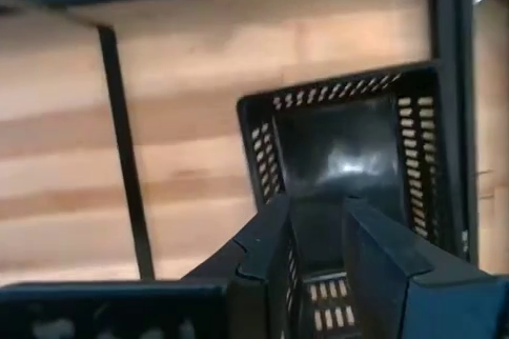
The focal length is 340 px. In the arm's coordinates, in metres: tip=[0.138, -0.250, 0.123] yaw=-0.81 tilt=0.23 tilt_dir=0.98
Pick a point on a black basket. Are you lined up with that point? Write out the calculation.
Black basket: at (344, 139)
Where the gripper would land: (307, 152)
Error right in the picture ≈ 0.025 m
Error up in the picture ≈ 0.009 m
Picture right, in the arm's axes = (cos(yaw), sin(yaw)) = (cos(-0.81), sin(-0.81)) = (0.689, -0.724)
Picture up, in the arm's axes = (-sin(yaw), cos(yaw)) = (0.724, 0.689)
Move = error right × picture right + error up × picture up = 0.025 × (0.689, -0.724) + 0.009 × (0.724, 0.689) = (0.024, -0.012) m
Goal = tip + move = (0.138, -0.250) + (0.024, -0.012) = (0.162, -0.262) m
Length of the move = √(0.024² + (-0.012)²) = 0.027 m
Lined up (within 0.02 m)? 0.027 ≥ 0.02, so no
